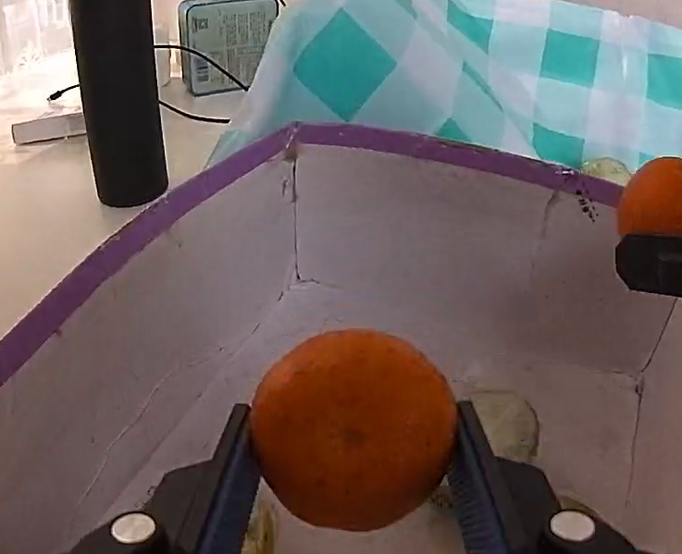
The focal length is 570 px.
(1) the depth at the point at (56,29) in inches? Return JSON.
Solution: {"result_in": 42}
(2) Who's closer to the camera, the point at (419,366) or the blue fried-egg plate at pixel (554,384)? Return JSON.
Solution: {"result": null}
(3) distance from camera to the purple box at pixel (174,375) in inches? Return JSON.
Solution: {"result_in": 12}
